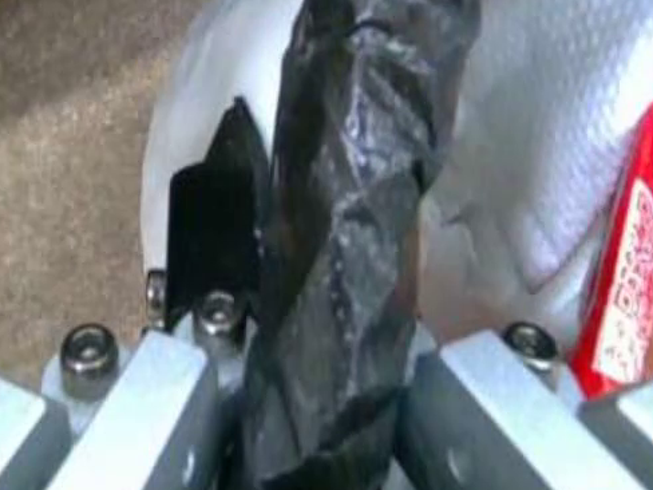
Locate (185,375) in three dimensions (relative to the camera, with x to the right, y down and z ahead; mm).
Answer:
(-19, 13, 85)

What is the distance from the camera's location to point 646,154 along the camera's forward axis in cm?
14.8

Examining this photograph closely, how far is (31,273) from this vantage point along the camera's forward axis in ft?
1.199

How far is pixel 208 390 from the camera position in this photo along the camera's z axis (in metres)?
0.088

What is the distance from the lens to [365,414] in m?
0.081

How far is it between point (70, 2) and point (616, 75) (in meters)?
0.356

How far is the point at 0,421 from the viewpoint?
0.246ft

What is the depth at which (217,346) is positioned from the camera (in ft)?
0.320

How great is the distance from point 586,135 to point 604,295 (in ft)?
0.081

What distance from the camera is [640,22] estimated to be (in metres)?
0.138

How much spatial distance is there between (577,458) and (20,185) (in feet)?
1.183

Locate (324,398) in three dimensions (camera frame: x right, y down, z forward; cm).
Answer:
(-0.1, 1.3, 7.9)

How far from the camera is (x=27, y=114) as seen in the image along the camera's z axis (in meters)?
0.377

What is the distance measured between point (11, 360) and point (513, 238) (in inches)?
11.77

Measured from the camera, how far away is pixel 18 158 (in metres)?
0.370

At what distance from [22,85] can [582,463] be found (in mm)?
380

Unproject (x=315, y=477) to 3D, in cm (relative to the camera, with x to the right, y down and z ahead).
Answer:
(-0.2, 2.1, 8.1)
